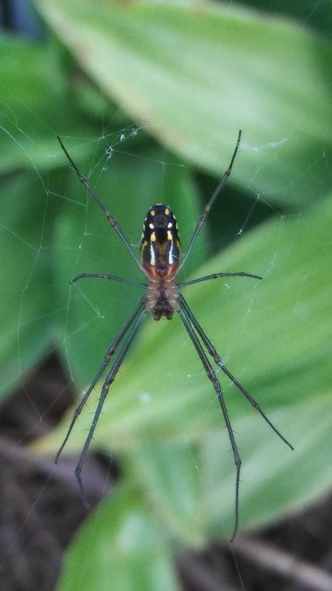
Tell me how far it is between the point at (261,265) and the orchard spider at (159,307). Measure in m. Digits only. 0.021
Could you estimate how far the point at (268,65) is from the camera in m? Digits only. 0.094
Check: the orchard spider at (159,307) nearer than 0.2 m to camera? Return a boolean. True
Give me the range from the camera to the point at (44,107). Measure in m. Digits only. 0.098
